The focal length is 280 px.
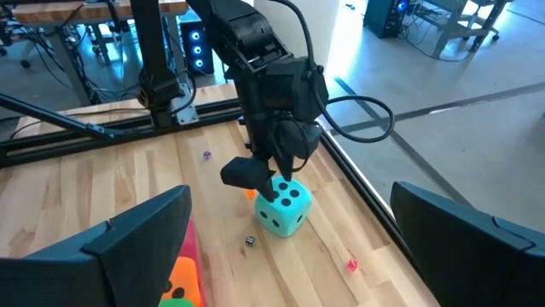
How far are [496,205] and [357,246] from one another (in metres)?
1.650

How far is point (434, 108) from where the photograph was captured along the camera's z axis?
235.5 centimetres

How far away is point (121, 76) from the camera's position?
2.404 meters

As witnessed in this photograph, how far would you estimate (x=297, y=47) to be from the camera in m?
0.515

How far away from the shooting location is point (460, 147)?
202.1 centimetres

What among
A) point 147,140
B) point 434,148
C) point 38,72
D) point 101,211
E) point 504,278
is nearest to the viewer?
point 504,278

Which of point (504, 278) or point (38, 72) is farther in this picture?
point (38, 72)

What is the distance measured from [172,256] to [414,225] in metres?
0.081

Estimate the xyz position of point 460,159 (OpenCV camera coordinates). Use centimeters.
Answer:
(131.4, 3.9, 193.3)

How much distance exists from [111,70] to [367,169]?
2319 millimetres

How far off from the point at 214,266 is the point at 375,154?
166.9cm

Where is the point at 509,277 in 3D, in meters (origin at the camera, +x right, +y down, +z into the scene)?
(0.052, 0.027, 0.061)

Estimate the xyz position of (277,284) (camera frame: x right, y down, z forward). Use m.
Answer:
(0.009, 0.220, 0.468)

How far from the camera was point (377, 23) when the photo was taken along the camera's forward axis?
3.373 meters

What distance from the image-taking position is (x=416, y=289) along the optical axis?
472mm

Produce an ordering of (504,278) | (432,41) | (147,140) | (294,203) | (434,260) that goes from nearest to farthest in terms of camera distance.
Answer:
(504,278) < (434,260) < (294,203) < (147,140) < (432,41)

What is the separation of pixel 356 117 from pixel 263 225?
73.19 inches

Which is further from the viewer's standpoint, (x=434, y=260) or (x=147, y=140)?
(x=147, y=140)

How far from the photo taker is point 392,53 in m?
3.092

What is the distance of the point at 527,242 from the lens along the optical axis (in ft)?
0.203

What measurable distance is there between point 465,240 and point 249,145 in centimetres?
37.2

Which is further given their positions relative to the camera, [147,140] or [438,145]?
[438,145]

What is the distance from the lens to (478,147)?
202.9 cm
